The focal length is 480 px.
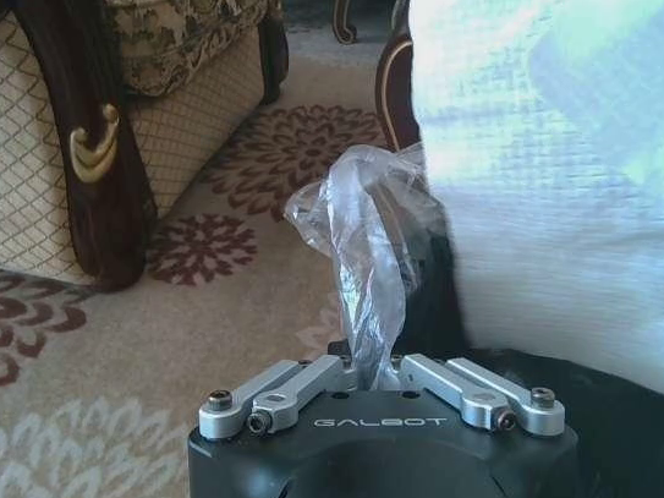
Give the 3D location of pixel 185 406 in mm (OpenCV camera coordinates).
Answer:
(-208, 223, 689)

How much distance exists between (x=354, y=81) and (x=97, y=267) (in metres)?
1.12

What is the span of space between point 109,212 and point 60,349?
0.756ft

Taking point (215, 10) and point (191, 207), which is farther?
point (191, 207)

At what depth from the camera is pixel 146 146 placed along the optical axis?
856mm

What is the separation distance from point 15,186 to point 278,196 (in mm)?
516

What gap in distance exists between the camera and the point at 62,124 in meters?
0.66

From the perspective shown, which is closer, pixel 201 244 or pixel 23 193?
pixel 23 193

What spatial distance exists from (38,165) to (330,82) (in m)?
1.10

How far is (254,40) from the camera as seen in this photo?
49.59 inches

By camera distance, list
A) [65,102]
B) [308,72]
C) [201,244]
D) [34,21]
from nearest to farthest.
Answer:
[34,21], [65,102], [201,244], [308,72]

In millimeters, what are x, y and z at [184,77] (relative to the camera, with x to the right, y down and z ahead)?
(-265, -307, 860)

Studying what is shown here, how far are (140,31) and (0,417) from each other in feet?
1.97

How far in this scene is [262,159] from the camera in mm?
1216

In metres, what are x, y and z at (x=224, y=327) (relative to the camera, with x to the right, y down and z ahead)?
(-0.177, 0.128, 0.800)

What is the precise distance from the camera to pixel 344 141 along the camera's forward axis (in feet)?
4.21

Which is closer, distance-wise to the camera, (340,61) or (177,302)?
(177,302)

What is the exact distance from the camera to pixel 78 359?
75.3 centimetres

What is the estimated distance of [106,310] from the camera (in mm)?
832

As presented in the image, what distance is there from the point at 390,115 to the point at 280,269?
1.162ft

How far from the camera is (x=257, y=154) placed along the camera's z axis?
123.8cm

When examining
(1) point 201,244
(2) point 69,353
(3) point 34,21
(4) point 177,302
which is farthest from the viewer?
(1) point 201,244

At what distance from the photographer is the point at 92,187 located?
0.72 metres
